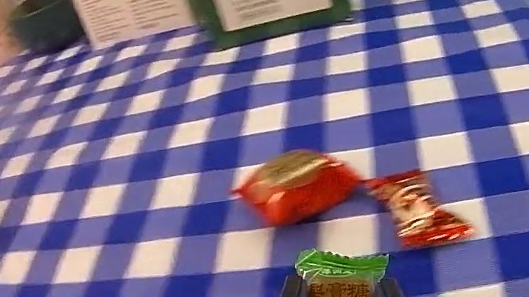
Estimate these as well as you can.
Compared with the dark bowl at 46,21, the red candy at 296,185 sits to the right in the photo.
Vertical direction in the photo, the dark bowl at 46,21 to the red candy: down.
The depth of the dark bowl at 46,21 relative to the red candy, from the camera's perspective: farther.
